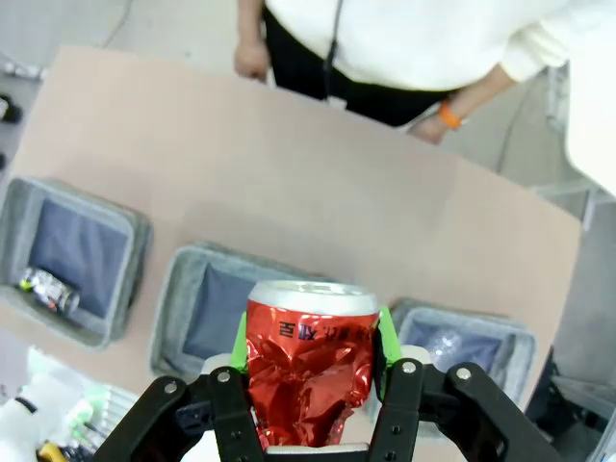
[request] Work out how far the crushed red can seen at (x=310, y=362) is from pixel (x=482, y=163). (in mm) Return JSON.
[reply] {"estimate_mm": 1686}
[request] Estimate the camera's range to the crushed red can seen at (x=310, y=362). (in mm) Return JSON.
[reply] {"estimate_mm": 107}
[request] Tell me how far into the scene pixel (x=482, y=163) sits, measured from the camera. (in mm) Return JSON.
[reply] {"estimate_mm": 1512}
[request] How far back from pixel (x=155, y=126) is pixel (x=41, y=38) along the optical axis? (in mm) Return JSON.
[reply] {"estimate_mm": 765}
[request] Compute the depth difference, pixel (x=166, y=28) minus pixel (x=155, y=295). (in mm) Return JSON.
[reply] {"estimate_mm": 843}
